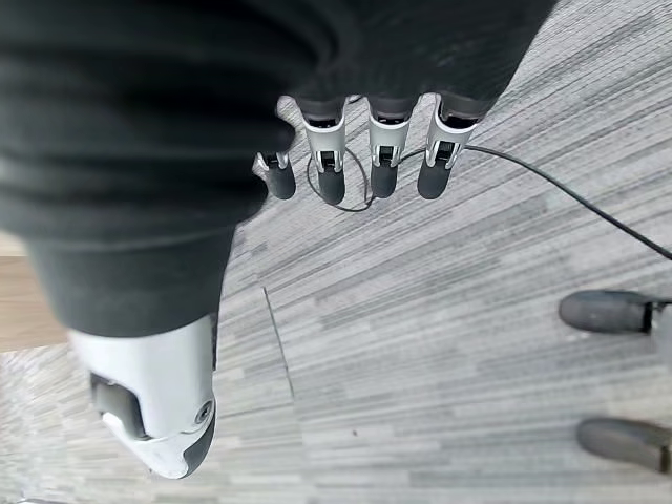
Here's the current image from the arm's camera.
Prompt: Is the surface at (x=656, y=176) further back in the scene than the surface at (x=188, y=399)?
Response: Yes

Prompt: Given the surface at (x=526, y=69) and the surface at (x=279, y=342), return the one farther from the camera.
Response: The surface at (x=279, y=342)

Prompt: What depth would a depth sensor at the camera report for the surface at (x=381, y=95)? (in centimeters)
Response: 7.6 cm

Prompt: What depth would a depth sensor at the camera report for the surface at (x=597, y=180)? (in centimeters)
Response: 48.4 cm

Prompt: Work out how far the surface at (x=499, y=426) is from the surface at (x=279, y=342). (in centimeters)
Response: 52.8 cm

